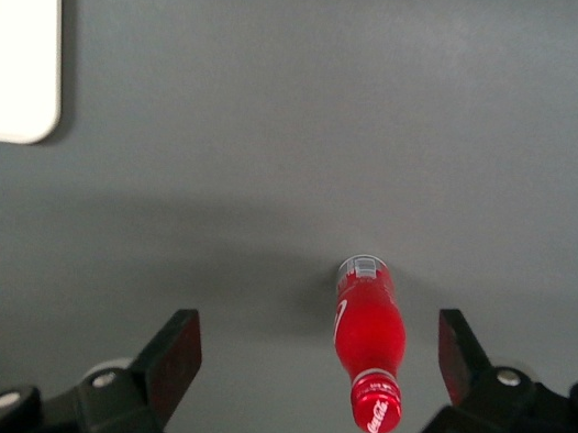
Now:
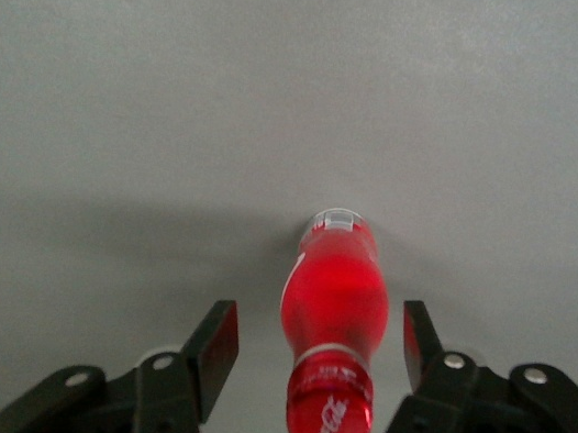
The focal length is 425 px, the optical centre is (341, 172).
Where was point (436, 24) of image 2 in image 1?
[431, 115]
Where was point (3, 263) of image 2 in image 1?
[113, 305]
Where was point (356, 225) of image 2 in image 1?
[378, 271]
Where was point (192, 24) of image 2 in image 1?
[248, 124]
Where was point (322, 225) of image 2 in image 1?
[353, 273]
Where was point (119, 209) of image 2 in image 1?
[197, 262]
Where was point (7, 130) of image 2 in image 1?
[112, 207]
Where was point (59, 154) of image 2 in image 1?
[152, 223]
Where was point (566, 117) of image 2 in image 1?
[533, 178]
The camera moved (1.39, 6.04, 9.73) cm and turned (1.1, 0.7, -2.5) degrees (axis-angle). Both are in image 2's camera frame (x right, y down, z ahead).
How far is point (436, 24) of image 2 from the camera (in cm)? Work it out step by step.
In image 1: (431, 115)
Lens distortion: small
With the camera's turn undone = (431, 115) rotated by (-1.1, -0.7, 2.5) degrees = (428, 127)
Parallax in y = 127 − 24 = 103 px
Pixels from centre = 127 − 172 = -45 px
Depth = (focal length × move down − pixels from centre × move ahead) / parallax = (425 × 6.04 − (-45) × 9.73) / 103 = (2567 − (-437.85)) / 103 = 3004.85 / 103 = 29.2 cm
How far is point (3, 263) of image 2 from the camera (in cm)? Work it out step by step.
In image 1: (113, 305)
Lens distortion: small
With the camera's turn undone = (113, 305) rotated by (-1.1, -0.7, 2.5) degrees = (99, 305)
Parallax in x = 99 − 3 = 96 px
Pixels from centre = 99 − 341 = -242 px
Depth = (focal length × move right − pixels from centre × move ahead) / parallax = (425 × 1.39 − (-242) × 9.73) / 96 = (590.75 − (-2354.66)) / 96 = 2945.41 / 96 = 30.7 cm
